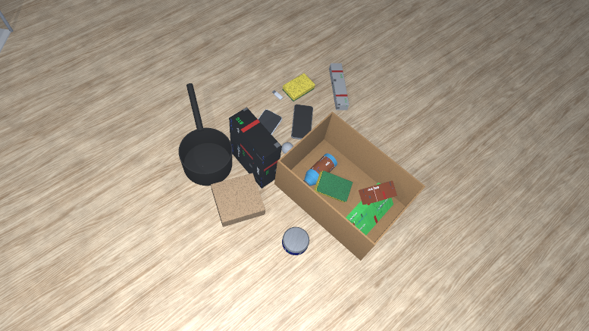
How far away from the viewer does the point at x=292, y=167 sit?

Approx. 1.50 metres

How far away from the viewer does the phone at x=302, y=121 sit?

Approx. 1.59 metres

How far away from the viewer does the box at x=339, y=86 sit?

Approx. 1.64 metres

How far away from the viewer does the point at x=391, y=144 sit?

Approx. 1.59 metres

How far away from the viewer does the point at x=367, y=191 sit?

Approx. 1.33 metres

